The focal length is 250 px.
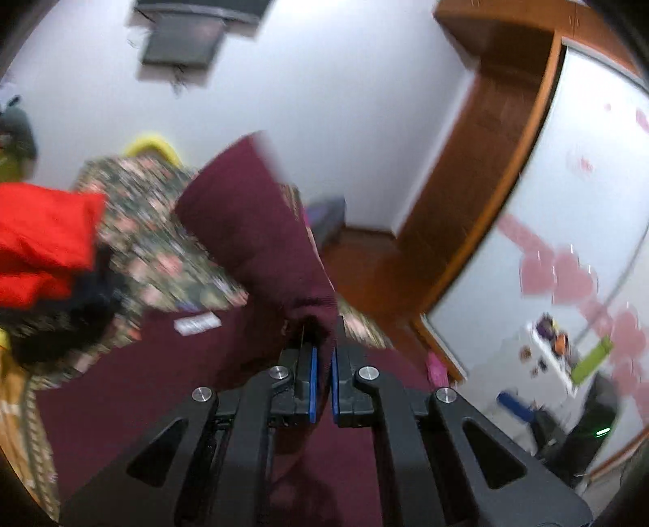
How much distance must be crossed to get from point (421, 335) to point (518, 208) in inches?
35.04

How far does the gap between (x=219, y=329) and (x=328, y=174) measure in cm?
156.5

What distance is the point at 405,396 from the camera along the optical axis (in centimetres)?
6.6

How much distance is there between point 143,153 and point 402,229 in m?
2.196

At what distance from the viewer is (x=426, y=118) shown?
1.689 meters

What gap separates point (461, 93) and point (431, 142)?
24.05 inches

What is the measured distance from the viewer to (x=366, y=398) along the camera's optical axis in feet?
0.231

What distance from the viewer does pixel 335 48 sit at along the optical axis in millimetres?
1063

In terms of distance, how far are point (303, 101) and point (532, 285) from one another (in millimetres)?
1574

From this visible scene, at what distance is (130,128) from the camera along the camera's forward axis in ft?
2.888

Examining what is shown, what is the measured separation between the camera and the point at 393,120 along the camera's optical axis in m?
1.592

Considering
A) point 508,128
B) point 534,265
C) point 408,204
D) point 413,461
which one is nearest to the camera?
point 413,461

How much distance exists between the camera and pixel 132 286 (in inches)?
13.11

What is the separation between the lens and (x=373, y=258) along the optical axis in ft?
6.305

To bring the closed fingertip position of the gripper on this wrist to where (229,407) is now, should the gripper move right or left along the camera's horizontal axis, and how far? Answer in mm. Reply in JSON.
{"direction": "left", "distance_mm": 29}

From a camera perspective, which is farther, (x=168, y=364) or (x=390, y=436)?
(x=168, y=364)

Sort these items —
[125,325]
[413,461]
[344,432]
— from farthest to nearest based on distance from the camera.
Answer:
[125,325] > [344,432] > [413,461]

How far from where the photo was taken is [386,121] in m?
1.575

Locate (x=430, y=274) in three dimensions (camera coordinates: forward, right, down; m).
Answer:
(2.009, 0.914, 0.105)

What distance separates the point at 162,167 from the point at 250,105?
81.1 cm

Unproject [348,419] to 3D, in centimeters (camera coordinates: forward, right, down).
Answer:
(6.7, 0.8, 5.0)

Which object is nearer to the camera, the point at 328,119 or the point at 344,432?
the point at 344,432

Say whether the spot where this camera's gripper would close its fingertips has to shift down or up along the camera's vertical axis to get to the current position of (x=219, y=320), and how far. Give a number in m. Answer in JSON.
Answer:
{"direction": "down", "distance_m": 0.049}

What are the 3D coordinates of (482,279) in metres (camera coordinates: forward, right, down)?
(1.081, 0.803, 0.091)

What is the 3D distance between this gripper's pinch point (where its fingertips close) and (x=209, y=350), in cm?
24.4

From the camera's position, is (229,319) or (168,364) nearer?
(168,364)

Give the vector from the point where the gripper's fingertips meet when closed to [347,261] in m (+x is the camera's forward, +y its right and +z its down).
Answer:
(1.592, 0.156, -0.040)
